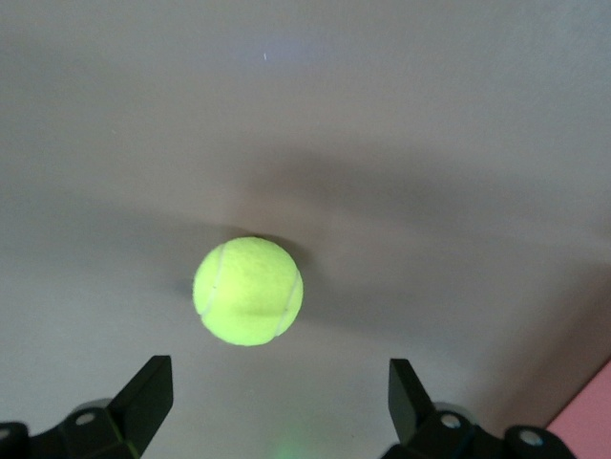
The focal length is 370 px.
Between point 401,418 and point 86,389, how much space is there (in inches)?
9.69

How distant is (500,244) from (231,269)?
16.2 cm

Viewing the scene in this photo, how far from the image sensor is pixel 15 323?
241 millimetres

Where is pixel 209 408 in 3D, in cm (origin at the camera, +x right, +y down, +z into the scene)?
(-7.4, 13.4, 27.7)

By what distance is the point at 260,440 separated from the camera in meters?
0.294

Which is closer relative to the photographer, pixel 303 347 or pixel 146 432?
pixel 146 432

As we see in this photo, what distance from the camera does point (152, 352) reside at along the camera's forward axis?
254 mm

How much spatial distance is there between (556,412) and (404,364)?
234 mm

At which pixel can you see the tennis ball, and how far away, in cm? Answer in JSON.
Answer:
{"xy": [248, 291], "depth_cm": 18.1}

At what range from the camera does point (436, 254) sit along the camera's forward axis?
22.7 cm

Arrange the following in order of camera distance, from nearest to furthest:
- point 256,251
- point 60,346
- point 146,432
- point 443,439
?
1. point 443,439
2. point 146,432
3. point 256,251
4. point 60,346

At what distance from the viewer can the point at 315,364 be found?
0.261 meters

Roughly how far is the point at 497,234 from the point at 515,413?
162 mm

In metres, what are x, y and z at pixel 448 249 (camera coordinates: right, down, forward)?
(0.086, 0.011, 0.225)

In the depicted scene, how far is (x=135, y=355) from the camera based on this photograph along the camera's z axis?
0.255 meters

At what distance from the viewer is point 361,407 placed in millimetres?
282

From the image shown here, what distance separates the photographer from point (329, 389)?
27.3 cm
